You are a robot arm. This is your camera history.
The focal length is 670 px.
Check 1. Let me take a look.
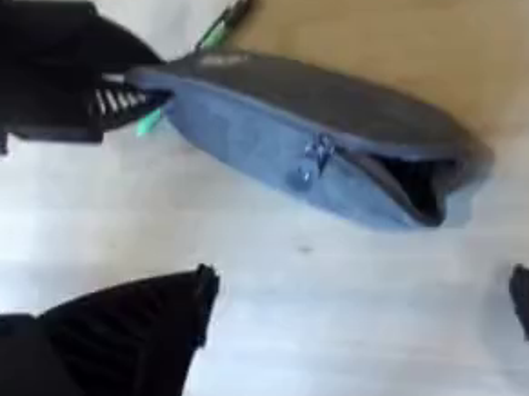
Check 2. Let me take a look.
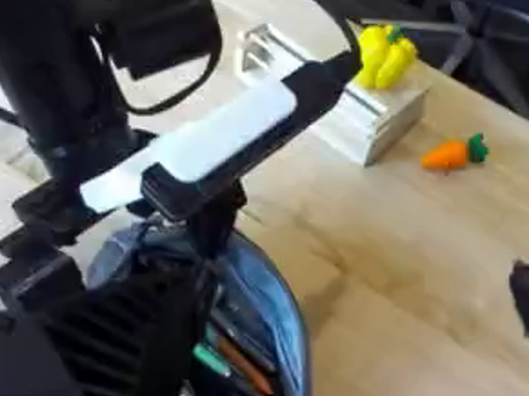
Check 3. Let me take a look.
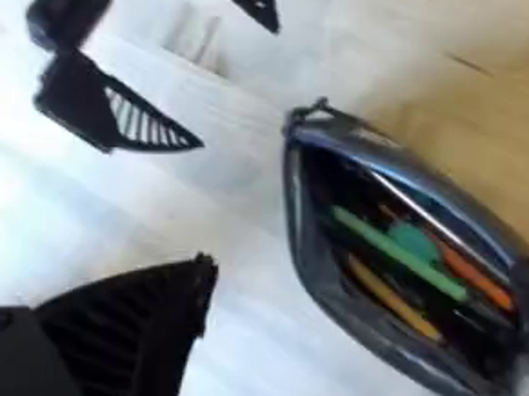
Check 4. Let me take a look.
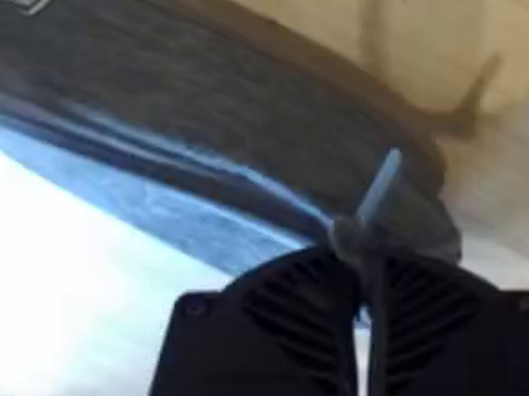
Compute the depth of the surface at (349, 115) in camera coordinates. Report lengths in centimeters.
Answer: About 22.7 cm
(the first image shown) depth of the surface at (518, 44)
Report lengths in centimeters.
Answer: About 39.9 cm
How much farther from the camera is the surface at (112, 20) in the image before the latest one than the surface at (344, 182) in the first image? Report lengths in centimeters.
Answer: 25.5 cm
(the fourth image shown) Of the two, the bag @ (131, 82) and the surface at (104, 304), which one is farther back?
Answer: The surface at (104, 304)
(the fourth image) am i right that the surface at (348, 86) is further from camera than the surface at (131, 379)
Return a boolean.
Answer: False
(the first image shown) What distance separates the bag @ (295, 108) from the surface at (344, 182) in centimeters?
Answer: About 5.2 cm
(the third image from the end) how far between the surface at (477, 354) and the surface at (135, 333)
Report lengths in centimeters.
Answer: About 50.3 cm
